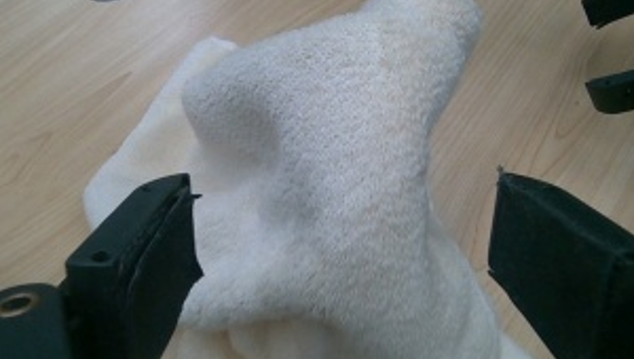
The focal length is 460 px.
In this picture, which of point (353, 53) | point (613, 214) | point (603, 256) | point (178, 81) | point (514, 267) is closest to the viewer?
point (603, 256)

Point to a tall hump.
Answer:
[334, 155]

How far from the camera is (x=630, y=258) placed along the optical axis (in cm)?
6.9

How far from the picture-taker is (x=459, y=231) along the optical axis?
27.2 centimetres

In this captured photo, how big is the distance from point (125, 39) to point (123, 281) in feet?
1.115

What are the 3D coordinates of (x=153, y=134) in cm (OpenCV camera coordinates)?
(-11.0, -3.0, 30.2)

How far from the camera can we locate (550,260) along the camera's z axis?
83mm

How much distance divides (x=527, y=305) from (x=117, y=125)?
291 mm

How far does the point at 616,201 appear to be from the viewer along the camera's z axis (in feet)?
0.930

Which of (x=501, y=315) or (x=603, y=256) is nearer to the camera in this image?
(x=603, y=256)

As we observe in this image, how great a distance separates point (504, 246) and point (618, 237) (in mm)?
27

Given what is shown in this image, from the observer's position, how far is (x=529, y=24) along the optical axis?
368 mm

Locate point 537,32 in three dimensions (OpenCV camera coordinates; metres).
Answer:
(0.171, -0.114, 0.362)

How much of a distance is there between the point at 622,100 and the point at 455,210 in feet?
0.353

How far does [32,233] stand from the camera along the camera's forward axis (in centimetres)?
26.8

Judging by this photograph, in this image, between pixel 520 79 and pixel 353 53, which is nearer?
pixel 353 53

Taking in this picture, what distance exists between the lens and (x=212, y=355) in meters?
0.227

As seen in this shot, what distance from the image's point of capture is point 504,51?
1.152 feet
